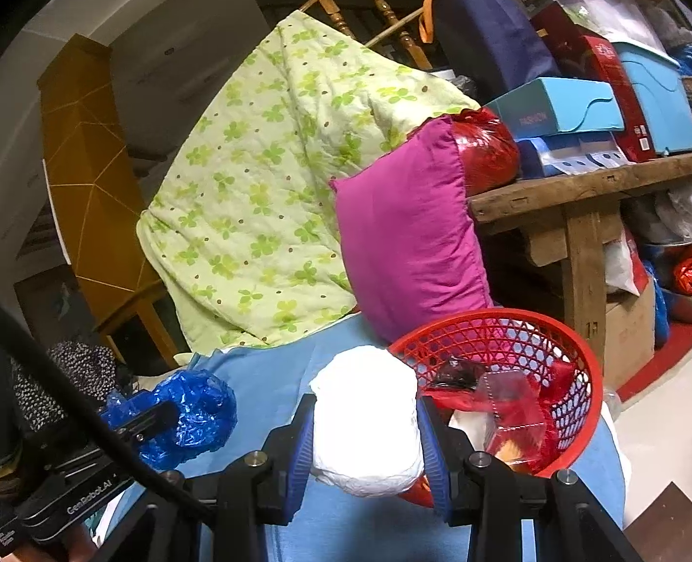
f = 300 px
Ranking the spot at (295,96) and the wooden table at (604,183) by distance from the camera, which comes out farther?
the spot at (295,96)
Can you tell if the spot at (163,462) is closer to the camera than the spot at (122,308)?
yes
Range to the spot at (375,395)?
approx. 11.0 cm
Which is nearer to the camera, would you say: the spot at (483,274) or the spot at (461,448)?
the spot at (461,448)
Distance of the spot at (223,163) from the lens?
approx. 117.0 cm
Estimate the true distance between the wooden table at (604,183) and the spot at (461,448).
approx. 57.4 cm
